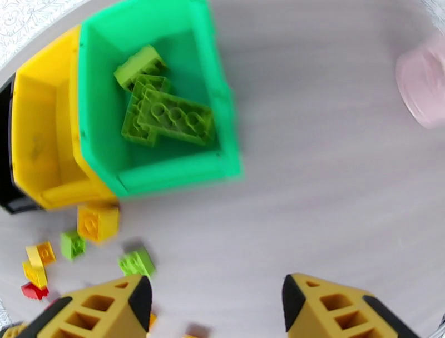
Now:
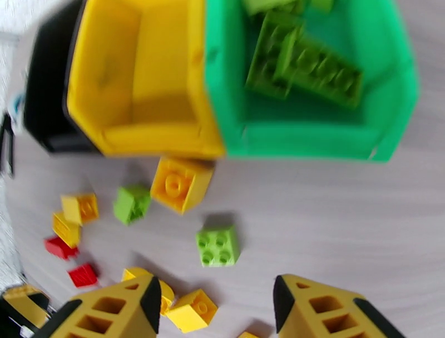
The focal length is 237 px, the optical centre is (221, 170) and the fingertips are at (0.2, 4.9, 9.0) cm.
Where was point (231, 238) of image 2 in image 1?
[140, 257]
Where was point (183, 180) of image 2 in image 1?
[94, 220]
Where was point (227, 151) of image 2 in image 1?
[115, 195]
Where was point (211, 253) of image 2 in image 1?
[130, 271]
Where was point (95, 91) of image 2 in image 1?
[30, 164]
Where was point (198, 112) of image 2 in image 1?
[86, 173]
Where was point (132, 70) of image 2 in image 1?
[55, 140]
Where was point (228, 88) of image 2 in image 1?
[96, 152]
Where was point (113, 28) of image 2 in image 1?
[35, 110]
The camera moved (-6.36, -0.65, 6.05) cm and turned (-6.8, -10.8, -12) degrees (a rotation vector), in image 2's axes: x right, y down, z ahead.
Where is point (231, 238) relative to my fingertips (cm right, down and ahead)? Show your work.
Match in image 1: (140, 257)
Lens distortion: too large to triangulate
Depth ≈ 18.7 cm
Right of the camera ≈ 0.8 cm
Down from the camera ≈ 5.6 cm
Offset = (right, down, depth) − fingertips = (0.8, 5.6, 18.7) − (0.2, 4.9, 9.0) = (0.6, 0.7, 9.7) cm
Between the fingers? no
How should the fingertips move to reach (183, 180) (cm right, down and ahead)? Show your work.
Match in image 1: (94, 220)
Lens distortion: too large to triangulate
Depth ≈ 17.2 cm
Right of the camera = (x − centre x) × depth / focal length = (183 − 221) × 17.2 / 237 = -2.8 cm
Down from the camera = (y − centre y) × depth / focal length = (180 − 170) × 17.2 / 237 = 0.7 cm
Offset = (right, down, depth) − fingertips = (-2.8, 0.7, 17.2) − (0.2, 4.9, 9.0) = (-3.0, -4.2, 8.2) cm
Between the fingers? no
